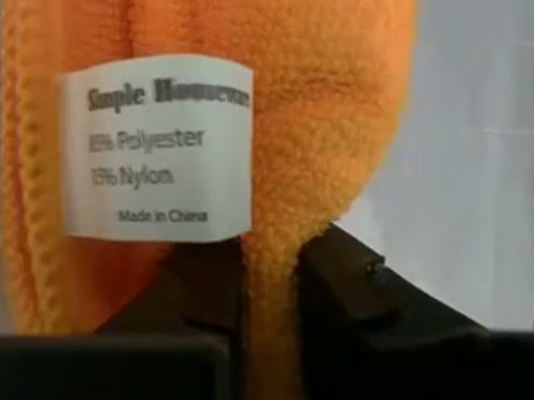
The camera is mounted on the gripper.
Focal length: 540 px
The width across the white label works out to 3.0 cm.
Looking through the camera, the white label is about 8.0 cm away.
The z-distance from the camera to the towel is 8.7 cm.
